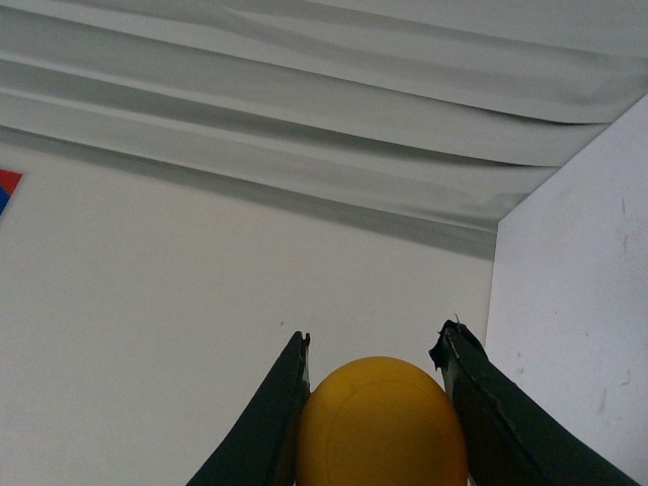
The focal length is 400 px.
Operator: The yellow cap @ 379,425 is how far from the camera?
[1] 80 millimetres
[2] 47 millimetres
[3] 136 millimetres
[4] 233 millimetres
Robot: 1
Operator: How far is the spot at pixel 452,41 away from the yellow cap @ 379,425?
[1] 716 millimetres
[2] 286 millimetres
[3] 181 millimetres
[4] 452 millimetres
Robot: 4
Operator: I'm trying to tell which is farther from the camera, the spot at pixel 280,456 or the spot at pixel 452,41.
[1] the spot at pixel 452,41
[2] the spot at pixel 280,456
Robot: 1
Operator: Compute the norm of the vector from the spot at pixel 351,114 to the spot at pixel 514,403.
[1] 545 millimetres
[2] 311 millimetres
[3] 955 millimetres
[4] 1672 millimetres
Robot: 1
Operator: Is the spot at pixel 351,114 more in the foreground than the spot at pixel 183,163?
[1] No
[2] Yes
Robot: 2
